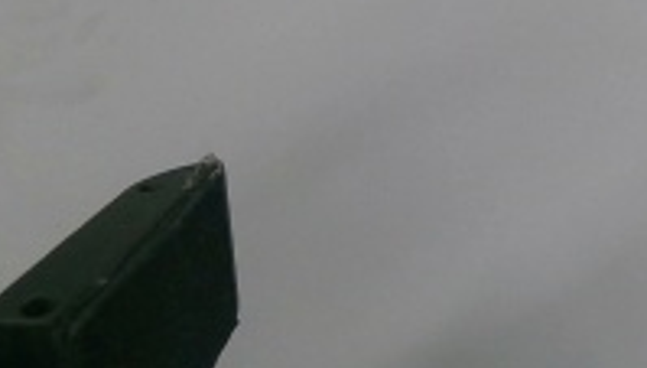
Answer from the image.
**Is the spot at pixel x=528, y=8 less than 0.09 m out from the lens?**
No.

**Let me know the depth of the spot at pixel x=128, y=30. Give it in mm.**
Approx. 212 mm.

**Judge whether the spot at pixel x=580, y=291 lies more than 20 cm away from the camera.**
No.

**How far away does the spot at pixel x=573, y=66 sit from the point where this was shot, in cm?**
Approx. 16.9 cm.

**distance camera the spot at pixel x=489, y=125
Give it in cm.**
Approx. 16.7 cm.

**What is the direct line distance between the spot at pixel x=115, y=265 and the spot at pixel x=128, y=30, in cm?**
Approx. 15.1 cm.

